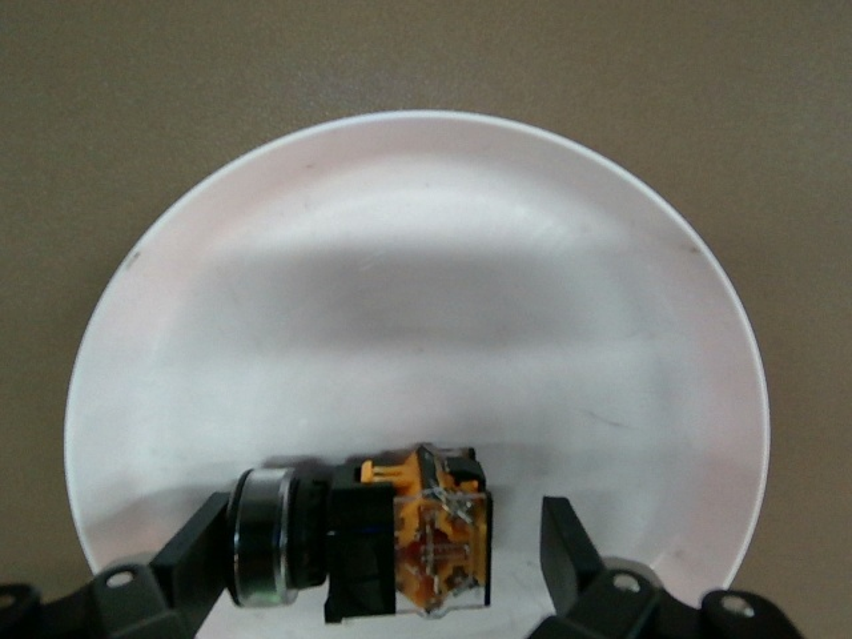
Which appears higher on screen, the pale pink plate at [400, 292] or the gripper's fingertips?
The pale pink plate at [400, 292]

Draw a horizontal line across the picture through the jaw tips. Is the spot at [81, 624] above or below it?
Below

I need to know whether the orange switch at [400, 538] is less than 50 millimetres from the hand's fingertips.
Yes

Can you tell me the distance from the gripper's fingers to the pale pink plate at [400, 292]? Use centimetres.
About 7.1 centimetres

